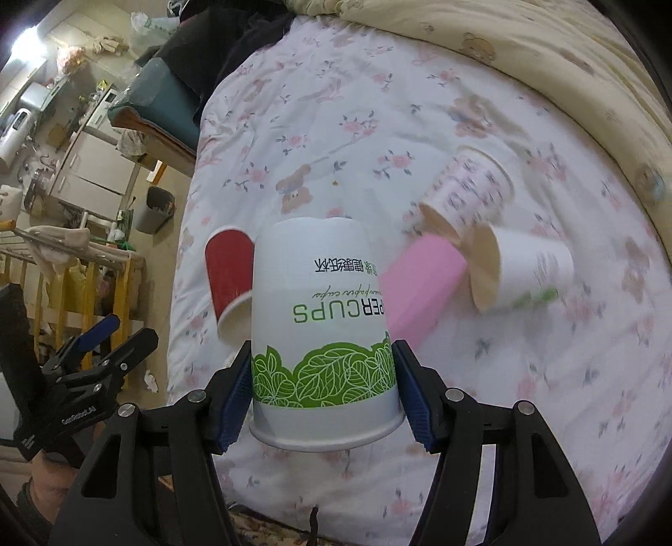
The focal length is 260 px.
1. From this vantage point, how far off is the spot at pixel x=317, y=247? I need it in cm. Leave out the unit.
9.3
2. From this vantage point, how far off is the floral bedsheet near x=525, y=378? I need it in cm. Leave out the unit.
16.6
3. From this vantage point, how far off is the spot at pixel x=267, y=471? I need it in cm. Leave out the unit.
23.6
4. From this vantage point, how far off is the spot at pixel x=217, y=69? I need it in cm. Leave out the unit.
48.6
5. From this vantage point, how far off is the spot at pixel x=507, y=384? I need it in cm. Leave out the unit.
17.3
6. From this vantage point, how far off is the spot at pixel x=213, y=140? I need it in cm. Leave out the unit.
40.3
